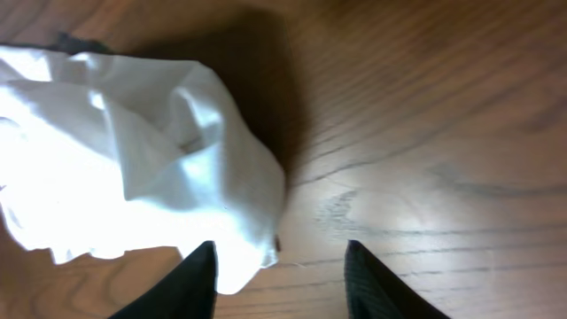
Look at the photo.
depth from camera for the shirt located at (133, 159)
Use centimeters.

Its depth is about 14.2 centimeters.

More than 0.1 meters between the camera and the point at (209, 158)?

Yes.

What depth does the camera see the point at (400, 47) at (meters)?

0.155 meters or so.

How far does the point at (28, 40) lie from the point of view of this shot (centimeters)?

Roughly 24.2 centimeters from the viewpoint.

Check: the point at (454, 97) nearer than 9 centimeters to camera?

No.

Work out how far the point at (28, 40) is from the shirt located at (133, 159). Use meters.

Roughly 0.200 meters.

